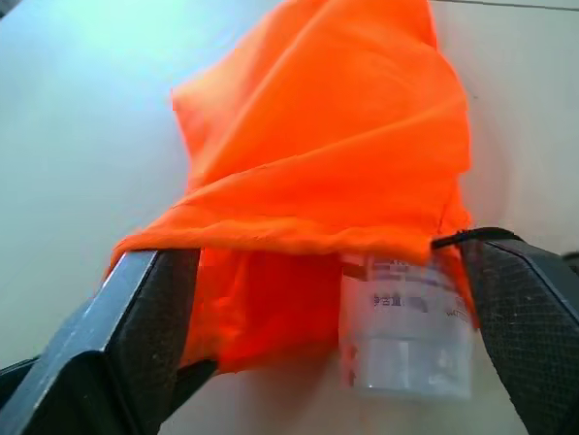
Q1. I want to know how far point <183, 269> is from the camera. Answer in m. Leave out the unit.
A1. 0.081

Q2. How far apart, point to point, are point <308, 251> and point <307, 236>? Answer in m. Leave out the unit.
A2. 0.004

Q3. How much larger is the depth of point <394, 343> than that of point <526, 312>? Answer in m. Leave out the unit.
A3. 0.032

Q4. Need depth of point <363, 384> from the camera. Answer in m. Leave out the unit.
A4. 0.103

Q5. What's the 3D distance point <394, 343> to point <183, 269>? Answer in m. Leave out the unit.
A5. 0.060

Q6. What's the camera depth reading for point <308, 251>? Answer in m. Leave out the unit.
A6. 0.087

Q7. Range to point <307, 236>? Answer in m. Leave out the unit.
A7. 0.087

